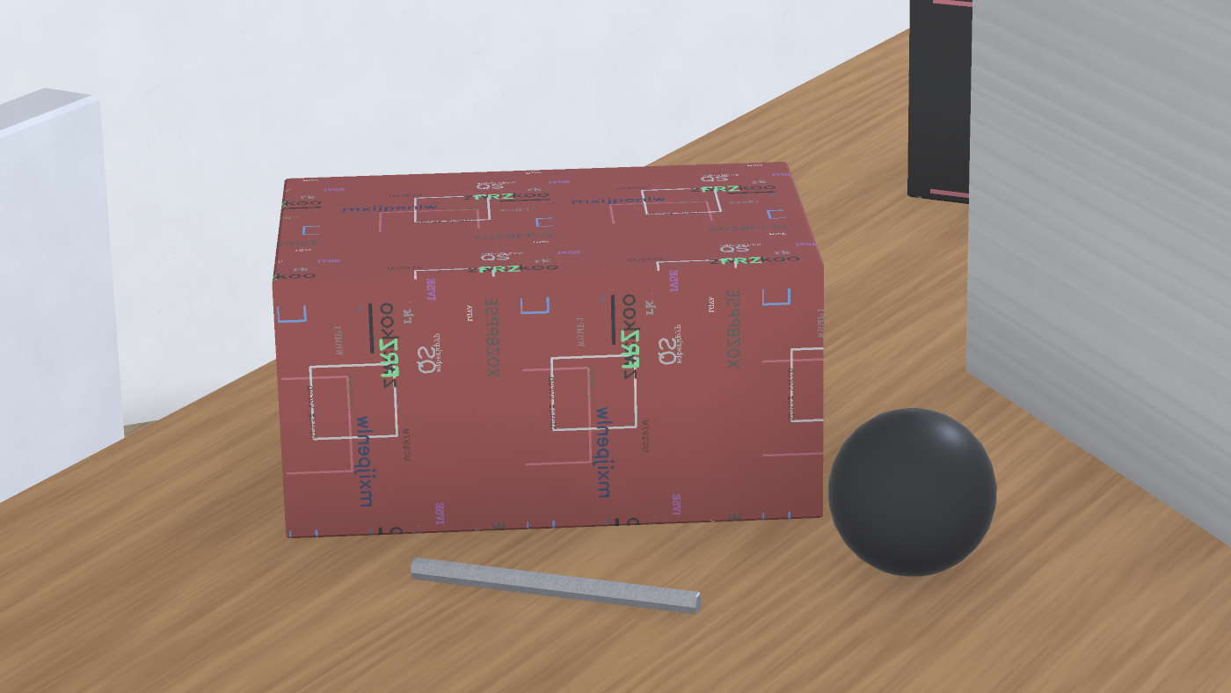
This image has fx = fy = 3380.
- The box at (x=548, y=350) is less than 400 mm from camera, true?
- no
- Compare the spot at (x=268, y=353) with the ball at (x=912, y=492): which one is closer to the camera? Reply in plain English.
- That's the ball at (x=912, y=492).
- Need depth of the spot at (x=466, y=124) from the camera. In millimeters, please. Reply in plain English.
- About 3396 mm from the camera.
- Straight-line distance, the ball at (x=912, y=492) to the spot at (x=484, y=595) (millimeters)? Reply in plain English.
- Approximately 104 mm.
